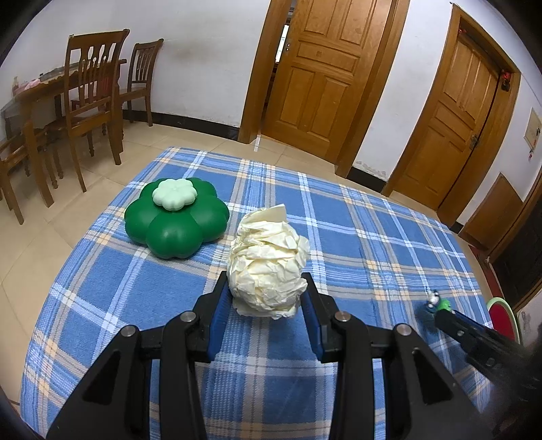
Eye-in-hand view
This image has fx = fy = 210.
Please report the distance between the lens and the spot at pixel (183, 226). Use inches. The photo places the spot at pixel (183, 226) at a depth of 6 inches.
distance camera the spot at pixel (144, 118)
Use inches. The depth of the spot at pixel (144, 118) is 68 inches.
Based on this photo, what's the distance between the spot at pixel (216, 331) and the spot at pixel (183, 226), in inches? The real-world distance between the spot at pixel (216, 331) and the spot at pixel (183, 226) is approximately 4 inches.
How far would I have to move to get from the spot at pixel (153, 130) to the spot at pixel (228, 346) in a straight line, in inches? The distance of the spot at pixel (153, 130) from the spot at pixel (228, 346) is about 83 inches.
